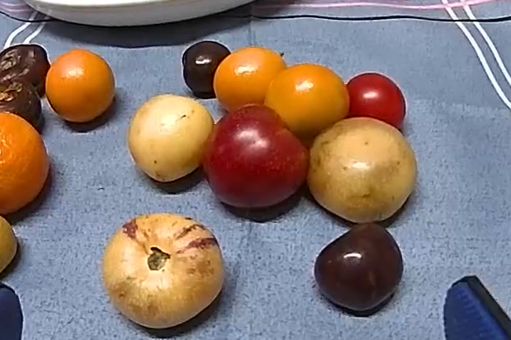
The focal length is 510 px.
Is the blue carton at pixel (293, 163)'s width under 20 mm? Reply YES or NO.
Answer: I'd need a view that shows the blue carton, and this one doesn't.
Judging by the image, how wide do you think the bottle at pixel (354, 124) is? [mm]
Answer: I don't see the bottle anywhere in the frame.
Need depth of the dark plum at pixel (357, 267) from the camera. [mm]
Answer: 164 mm
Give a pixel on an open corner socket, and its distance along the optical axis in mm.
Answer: I can't tell, because I don't see any open corner socket.
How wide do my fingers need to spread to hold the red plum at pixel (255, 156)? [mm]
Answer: 39 mm
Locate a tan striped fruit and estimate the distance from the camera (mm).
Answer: (161, 270), 159 mm
